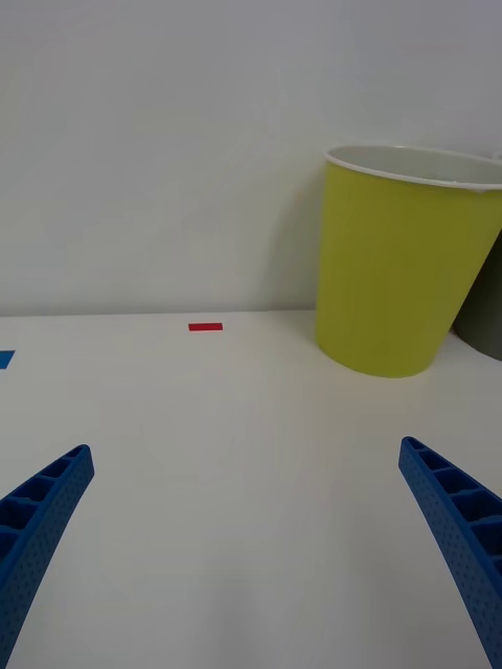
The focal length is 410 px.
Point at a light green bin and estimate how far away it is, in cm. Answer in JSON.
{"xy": [402, 281], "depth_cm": 41.7}
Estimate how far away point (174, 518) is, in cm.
32.1
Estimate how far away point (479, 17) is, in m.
0.46
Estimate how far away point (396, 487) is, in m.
0.35
